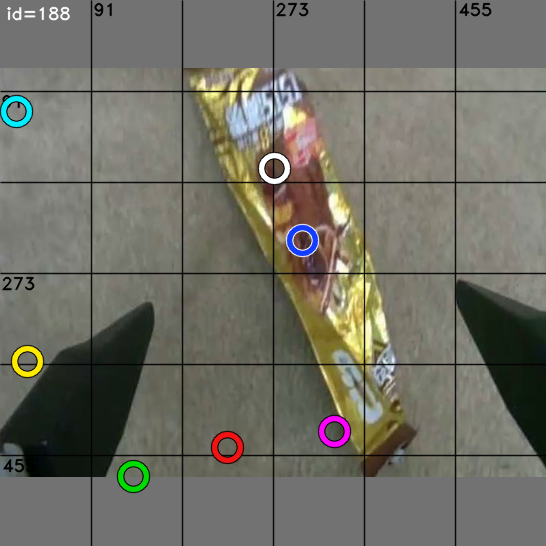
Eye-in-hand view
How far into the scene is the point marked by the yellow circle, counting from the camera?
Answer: About 19.5 centimetres
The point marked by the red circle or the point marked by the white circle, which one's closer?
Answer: The point marked by the red circle
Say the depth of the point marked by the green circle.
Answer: About 18.6 centimetres
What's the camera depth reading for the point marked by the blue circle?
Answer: About 22.5 centimetres
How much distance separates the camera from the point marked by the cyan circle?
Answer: About 23.8 centimetres
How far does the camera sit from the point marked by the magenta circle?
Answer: About 20.9 centimetres
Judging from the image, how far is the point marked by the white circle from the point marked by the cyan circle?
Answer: About 16.7 centimetres
